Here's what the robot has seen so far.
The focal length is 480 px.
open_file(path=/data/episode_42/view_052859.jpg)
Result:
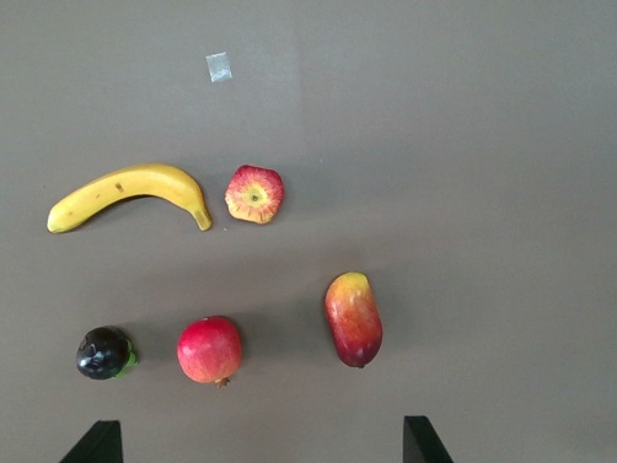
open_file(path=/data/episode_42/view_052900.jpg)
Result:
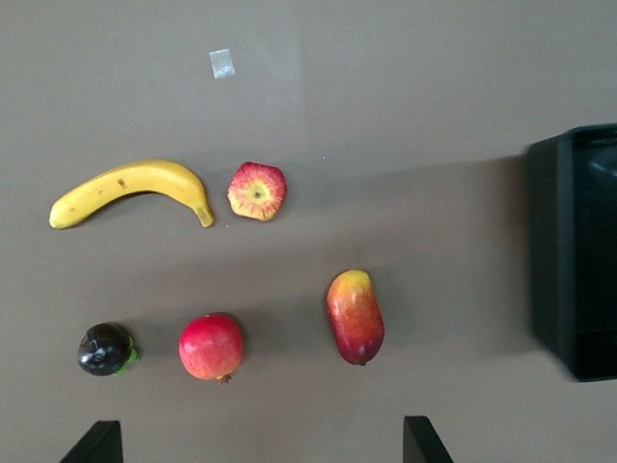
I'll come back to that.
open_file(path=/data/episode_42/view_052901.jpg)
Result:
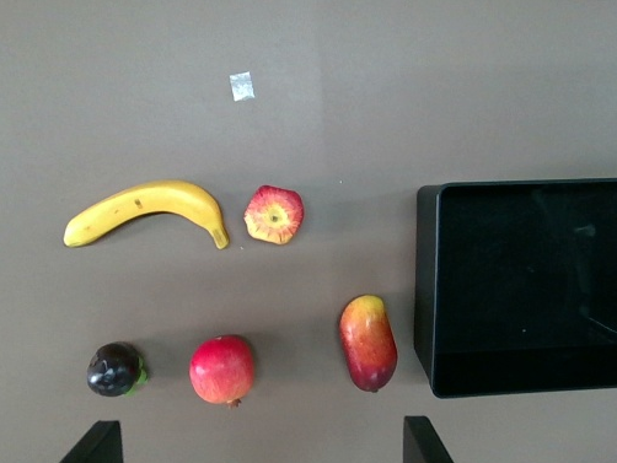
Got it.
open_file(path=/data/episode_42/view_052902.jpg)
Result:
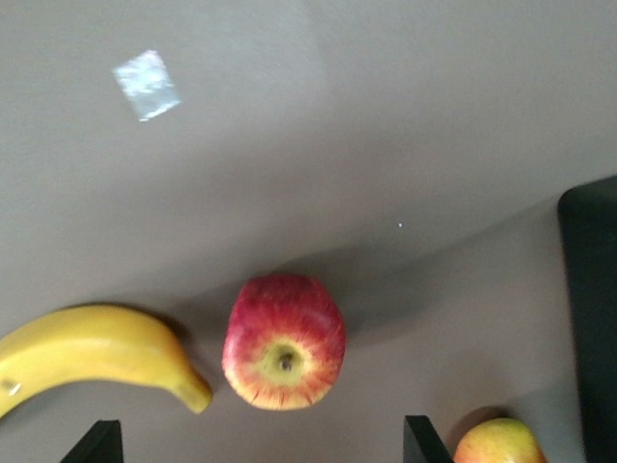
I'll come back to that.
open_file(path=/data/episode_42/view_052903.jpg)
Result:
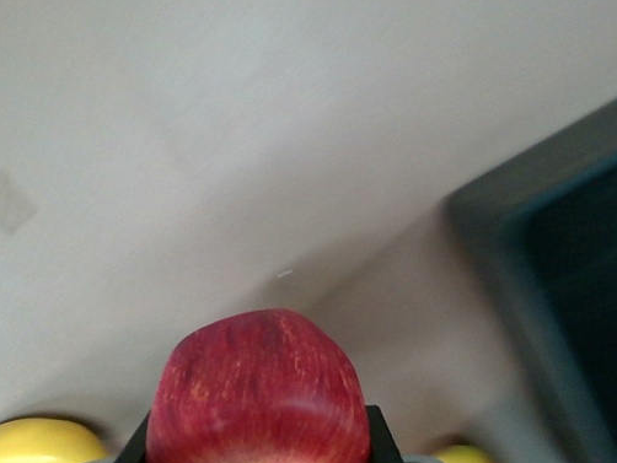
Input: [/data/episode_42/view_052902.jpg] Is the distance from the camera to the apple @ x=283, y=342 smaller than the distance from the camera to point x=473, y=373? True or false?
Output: true
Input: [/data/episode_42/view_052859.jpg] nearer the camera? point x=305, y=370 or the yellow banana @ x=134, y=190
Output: the yellow banana @ x=134, y=190
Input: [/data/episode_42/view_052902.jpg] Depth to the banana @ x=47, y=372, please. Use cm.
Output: 25.4 centimeters
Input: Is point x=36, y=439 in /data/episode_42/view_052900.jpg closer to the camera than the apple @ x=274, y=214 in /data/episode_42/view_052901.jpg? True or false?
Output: false
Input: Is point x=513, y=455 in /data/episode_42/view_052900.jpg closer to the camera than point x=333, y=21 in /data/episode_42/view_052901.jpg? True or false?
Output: false
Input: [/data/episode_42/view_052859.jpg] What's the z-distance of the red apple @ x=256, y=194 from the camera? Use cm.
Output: 52.5 centimeters
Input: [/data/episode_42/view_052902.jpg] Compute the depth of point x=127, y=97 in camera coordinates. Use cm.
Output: 25.2 centimeters
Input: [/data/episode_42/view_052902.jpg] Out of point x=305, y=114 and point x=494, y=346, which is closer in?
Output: point x=305, y=114
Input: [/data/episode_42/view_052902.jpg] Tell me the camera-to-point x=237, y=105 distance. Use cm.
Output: 25.8 centimeters
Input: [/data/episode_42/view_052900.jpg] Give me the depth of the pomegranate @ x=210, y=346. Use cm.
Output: 55.2 centimeters
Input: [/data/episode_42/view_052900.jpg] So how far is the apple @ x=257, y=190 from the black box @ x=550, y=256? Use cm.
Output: 36.0 centimeters
